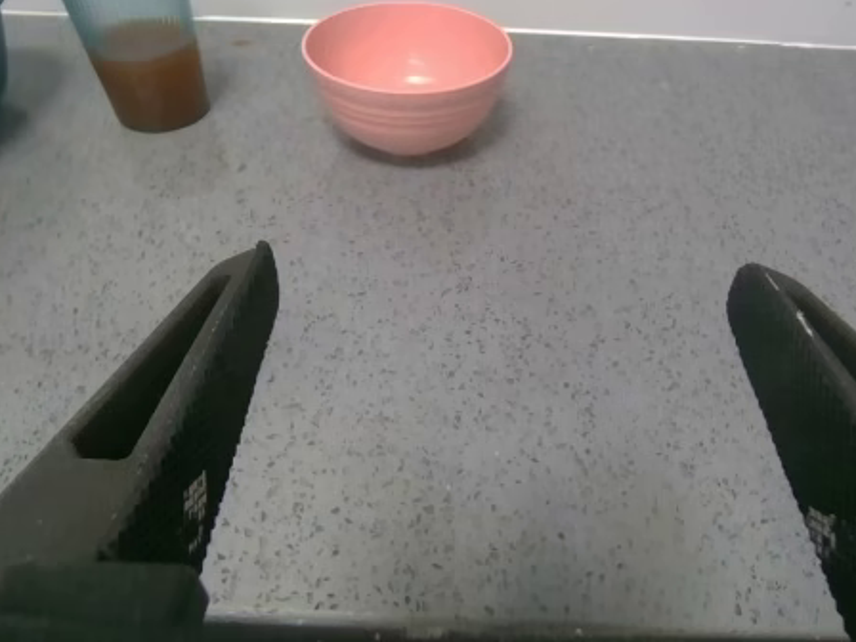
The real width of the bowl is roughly 12.3 centimeters.
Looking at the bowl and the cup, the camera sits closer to the cup.
